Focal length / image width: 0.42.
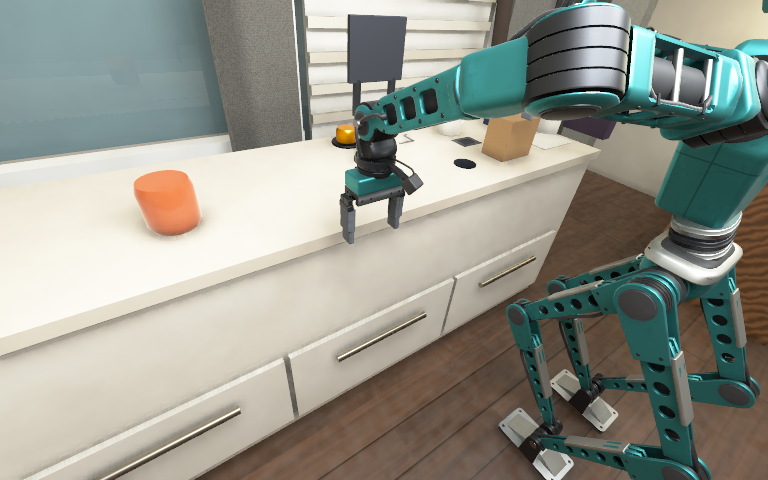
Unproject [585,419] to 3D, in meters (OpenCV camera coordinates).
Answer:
(0.684, 0.609, 1.156)

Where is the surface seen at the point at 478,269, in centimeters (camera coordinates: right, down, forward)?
(33.0, 10.3, 118.9)

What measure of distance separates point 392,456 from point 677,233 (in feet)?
3.097

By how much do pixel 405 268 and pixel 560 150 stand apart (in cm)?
74.1

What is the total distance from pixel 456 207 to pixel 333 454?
32.42 inches

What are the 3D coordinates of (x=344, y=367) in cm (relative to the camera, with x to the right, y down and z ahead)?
(-11.9, 38.4, 102.5)

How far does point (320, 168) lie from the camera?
3.157 ft

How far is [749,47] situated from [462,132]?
862mm

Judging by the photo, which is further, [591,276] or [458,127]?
[458,127]

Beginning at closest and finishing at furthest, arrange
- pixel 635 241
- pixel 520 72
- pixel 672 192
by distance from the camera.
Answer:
pixel 520 72 < pixel 672 192 < pixel 635 241

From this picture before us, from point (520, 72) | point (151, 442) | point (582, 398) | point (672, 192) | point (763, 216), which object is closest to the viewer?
point (520, 72)

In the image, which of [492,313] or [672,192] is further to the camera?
[492,313]

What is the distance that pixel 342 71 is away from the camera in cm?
134.8

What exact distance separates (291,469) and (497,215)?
986 millimetres

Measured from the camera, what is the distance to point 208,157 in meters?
0.969

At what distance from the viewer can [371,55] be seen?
2.780 ft

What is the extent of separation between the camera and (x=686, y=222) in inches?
25.68

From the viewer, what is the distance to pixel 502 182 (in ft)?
3.226

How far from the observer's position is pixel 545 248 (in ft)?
4.748

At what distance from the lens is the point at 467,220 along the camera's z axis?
101.3 cm

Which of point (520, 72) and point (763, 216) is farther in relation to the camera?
point (763, 216)

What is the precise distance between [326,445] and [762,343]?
1.899 m

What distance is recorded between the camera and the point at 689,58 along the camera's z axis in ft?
1.203
